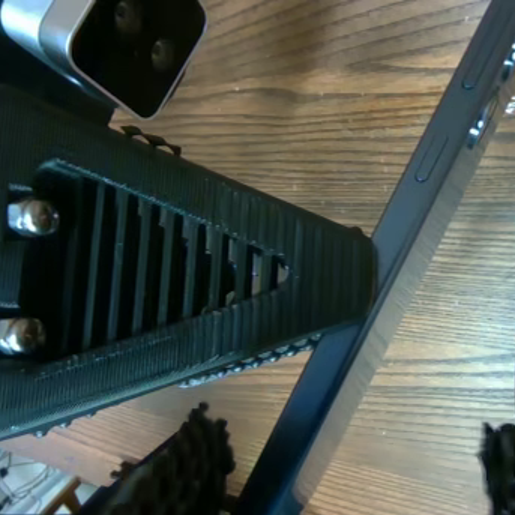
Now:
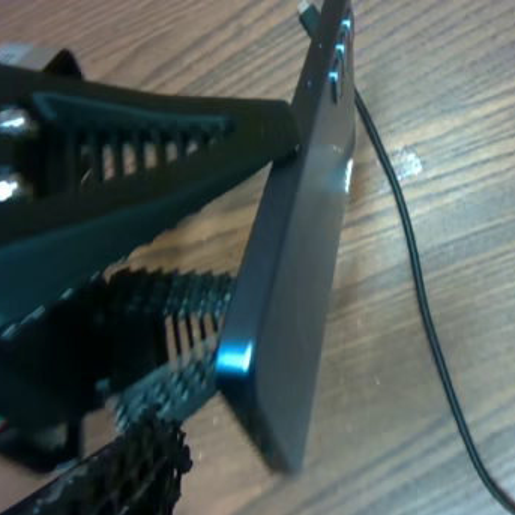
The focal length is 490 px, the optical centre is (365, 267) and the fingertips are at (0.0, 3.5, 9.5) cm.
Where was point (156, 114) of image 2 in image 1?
[200, 219]
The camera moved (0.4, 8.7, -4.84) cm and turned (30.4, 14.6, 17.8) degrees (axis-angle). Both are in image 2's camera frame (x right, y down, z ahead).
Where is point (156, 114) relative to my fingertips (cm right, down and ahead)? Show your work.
Match in image 1: (200, 219)
Lens distortion: small
With the camera's turn undone = (200, 219) rotated by (-30.4, -14.6, -17.8) degrees = (46, 601)
Disparity in y = 601 - 114 = 487 px
Pixels from centre = 601 - 267 = 334 px
Depth = (focal length × move down - pixels from centre × move ahead) / disparity = (490 × 8.7 - 334 × (-4.84)) / 487 = (4263 - (-1616.56)) / 487 = 5879.56 / 487 = 12.1 cm
Right of the camera = (x - centre x) × depth / focal length = (156 - 365) × 12.1 / 490 = -5.2 cm
Down from the camera = (y - centre y) × depth / focal length = (114 - 267) × 12.1 / 490 = -3.8 cm
From the fingertips = (right, down, depth) - fingertips = (-5.2, -3.8, 12.1) - (0.0, 3.5, 9.5) = (-5.2, -7.3, 2.6) cm
Between the fingers? no
